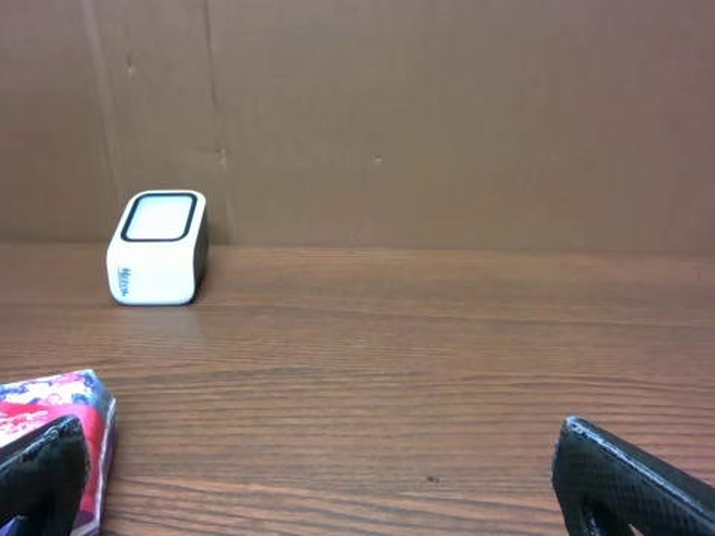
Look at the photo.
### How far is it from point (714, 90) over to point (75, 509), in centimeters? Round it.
69 cm.

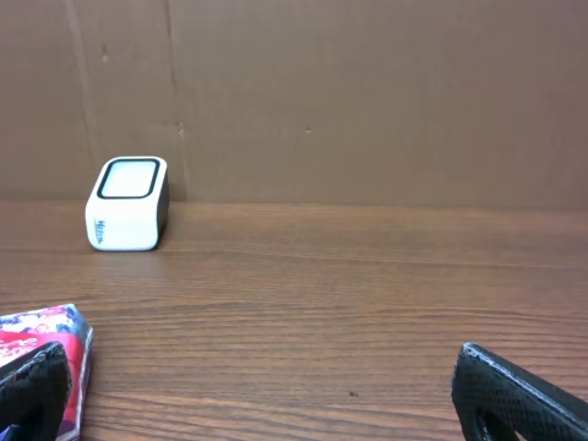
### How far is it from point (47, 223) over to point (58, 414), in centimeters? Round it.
56 cm.

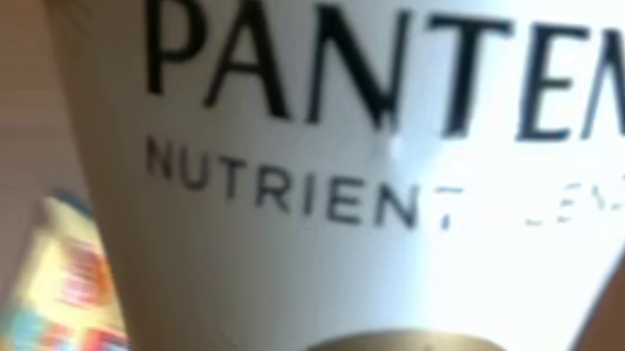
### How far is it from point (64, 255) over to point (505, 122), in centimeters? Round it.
47 cm.

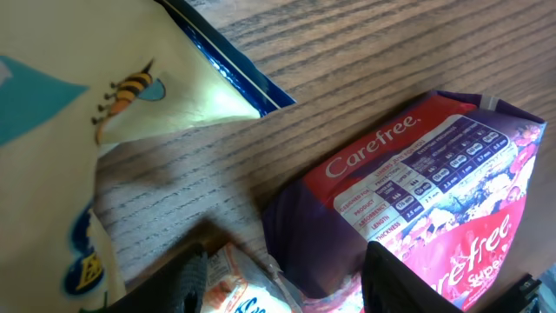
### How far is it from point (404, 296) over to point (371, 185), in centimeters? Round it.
6 cm.

